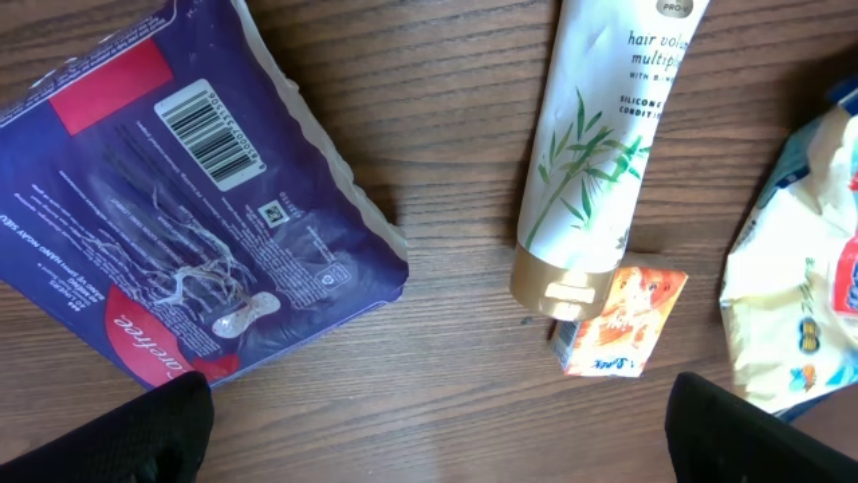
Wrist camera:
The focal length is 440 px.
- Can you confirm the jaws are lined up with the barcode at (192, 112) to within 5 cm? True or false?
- False
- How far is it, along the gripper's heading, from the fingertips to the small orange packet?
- In the gripper's forward direction, the gap from the tips to the small orange packet measures 12.6 cm.
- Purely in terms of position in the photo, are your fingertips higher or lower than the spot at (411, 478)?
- In the photo, the fingertips appear higher than the spot at (411, 478).
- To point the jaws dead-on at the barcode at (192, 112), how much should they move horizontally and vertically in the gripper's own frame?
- The in-plane displacement from the gripper axis to the barcode at (192, 112) amounts to 7.2 cm to the left and 5.0 cm up.
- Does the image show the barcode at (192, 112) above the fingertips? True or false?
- True.
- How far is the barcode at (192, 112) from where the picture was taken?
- The barcode at (192, 112) is at a depth of 13.2 cm.
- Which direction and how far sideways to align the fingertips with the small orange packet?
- The left-right offset of the small orange packet with respect to the end effector is 9.9 cm to the right.
